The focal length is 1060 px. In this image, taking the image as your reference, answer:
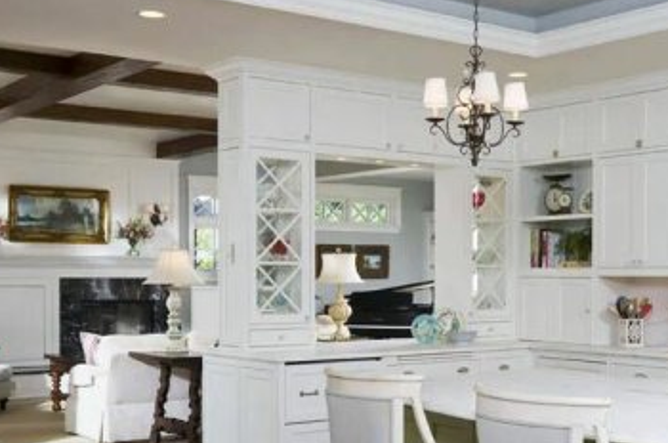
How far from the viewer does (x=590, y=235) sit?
707 cm

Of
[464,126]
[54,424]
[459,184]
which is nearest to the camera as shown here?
[464,126]

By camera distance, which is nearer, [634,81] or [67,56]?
[634,81]

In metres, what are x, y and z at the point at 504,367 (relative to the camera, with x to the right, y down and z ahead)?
(1.13, 0.97, 6.89)

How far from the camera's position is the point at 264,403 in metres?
5.92

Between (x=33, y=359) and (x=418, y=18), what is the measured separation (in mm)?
7497

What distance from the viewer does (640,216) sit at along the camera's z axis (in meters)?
6.43

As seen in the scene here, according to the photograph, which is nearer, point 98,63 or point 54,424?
point 98,63

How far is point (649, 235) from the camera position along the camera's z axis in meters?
6.37

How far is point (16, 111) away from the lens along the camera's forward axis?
30.0 feet

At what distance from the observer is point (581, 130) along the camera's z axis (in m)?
6.88

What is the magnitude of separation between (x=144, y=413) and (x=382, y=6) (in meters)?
4.18

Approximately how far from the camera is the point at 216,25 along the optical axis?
536cm

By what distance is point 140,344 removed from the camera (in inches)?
319

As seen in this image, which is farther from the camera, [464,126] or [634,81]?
[634,81]

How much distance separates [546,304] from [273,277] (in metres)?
2.00

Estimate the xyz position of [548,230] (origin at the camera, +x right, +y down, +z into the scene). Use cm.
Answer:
(153, 6, 745)

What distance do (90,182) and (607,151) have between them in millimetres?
6946

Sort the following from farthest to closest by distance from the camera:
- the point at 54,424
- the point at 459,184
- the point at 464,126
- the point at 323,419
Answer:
the point at 54,424 > the point at 459,184 > the point at 323,419 > the point at 464,126

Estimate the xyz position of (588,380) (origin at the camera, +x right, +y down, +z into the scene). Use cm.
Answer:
(103, 64, 417)

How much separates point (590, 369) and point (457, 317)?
0.93 metres

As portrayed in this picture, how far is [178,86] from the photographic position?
828 centimetres

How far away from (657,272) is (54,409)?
6.18m
